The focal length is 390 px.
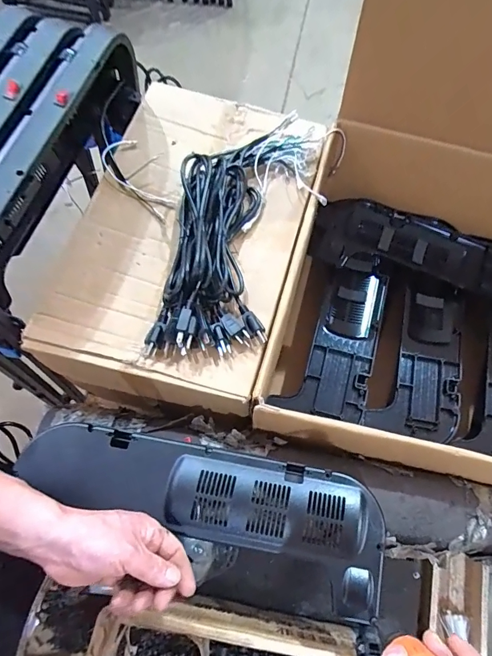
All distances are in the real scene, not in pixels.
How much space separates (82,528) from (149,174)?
57.0 centimetres

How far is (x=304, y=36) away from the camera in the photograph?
2.224m

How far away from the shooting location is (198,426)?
56.8 centimetres

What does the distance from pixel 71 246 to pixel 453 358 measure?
0.682 meters

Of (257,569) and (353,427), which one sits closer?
(353,427)

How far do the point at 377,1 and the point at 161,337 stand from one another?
518 millimetres

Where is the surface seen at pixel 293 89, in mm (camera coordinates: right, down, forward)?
(275, -1278, 2338)

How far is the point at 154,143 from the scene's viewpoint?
749mm

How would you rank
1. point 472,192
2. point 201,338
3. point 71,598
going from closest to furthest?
1. point 201,338
2. point 71,598
3. point 472,192

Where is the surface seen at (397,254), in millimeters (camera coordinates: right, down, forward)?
(300, -136, 770)

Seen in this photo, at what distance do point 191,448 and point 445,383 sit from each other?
1.565 ft

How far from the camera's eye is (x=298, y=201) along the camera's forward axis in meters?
0.685

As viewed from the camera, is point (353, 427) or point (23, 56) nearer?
point (353, 427)

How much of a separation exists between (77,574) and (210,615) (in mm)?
219

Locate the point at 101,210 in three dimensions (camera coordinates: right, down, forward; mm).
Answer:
(-231, -182, 690)

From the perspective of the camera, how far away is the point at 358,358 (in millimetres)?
699

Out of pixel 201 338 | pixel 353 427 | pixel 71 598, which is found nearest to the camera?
pixel 353 427

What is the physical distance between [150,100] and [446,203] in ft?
1.932

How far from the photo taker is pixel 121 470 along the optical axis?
1.685 ft

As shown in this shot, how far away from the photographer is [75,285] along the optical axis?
622mm

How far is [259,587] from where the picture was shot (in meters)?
0.644

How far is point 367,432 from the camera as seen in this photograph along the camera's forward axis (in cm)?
48.4

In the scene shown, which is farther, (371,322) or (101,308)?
(371,322)
